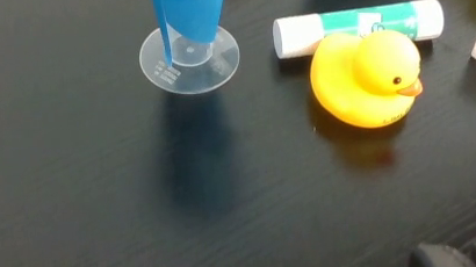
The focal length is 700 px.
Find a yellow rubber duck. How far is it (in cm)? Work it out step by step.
Location: (365, 78)
Opposite edges: (312, 84), (418, 76)
Span in pixels = sqrt((418 - 312)^2 + (84 - 76)^2) = 106 px
True span ≈ 5.0 cm
Distance = focal length * true span / span in pixels = 700 * 5.0 / 106 = 33.0 cm
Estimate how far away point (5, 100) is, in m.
0.359
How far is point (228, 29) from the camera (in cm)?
39.1
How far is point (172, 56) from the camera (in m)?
0.365
